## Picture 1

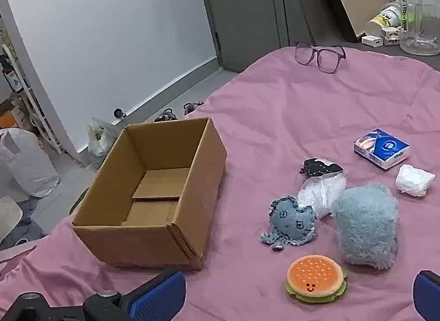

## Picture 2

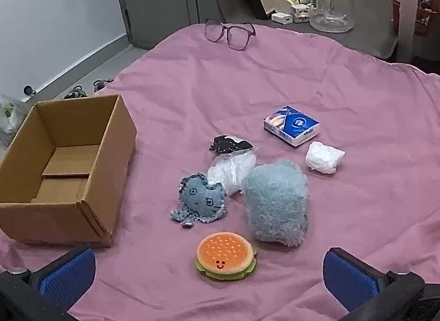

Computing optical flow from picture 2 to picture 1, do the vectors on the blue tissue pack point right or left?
Right.
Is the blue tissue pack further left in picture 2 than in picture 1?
Yes.
